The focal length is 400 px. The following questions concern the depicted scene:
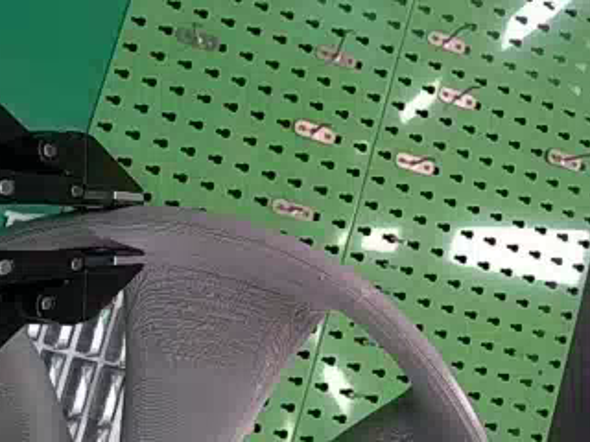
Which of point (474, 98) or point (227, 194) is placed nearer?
point (227, 194)

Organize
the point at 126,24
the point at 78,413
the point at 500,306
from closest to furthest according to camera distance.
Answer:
1. the point at 78,413
2. the point at 126,24
3. the point at 500,306

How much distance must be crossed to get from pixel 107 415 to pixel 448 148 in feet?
2.297

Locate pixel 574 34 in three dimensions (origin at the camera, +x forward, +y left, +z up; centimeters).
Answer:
(78.8, -56.4, 37.8)

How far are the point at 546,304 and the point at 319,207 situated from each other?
1.565 ft

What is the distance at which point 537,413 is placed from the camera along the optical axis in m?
0.740

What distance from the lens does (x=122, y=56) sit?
2.261 ft

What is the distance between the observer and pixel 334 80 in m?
0.727

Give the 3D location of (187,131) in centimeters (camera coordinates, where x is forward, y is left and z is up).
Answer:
(69.4, 18.7, 15.5)

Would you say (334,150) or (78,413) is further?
(334,150)

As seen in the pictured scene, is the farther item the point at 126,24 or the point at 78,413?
the point at 126,24

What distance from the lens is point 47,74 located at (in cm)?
66.7

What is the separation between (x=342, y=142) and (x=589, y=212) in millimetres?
507

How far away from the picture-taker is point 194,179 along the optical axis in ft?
2.266

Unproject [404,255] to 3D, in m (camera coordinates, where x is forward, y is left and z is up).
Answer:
(0.724, -0.201, -0.062)

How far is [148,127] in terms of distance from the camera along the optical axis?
0.688 metres

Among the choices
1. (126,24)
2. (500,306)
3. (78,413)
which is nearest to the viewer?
(78,413)

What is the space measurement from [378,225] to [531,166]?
32.8cm

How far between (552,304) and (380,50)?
0.585 meters

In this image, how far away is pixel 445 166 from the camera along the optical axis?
29.10 inches

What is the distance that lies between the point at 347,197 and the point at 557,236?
1.375ft

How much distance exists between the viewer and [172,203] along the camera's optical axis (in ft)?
2.276

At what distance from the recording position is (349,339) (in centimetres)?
70.8
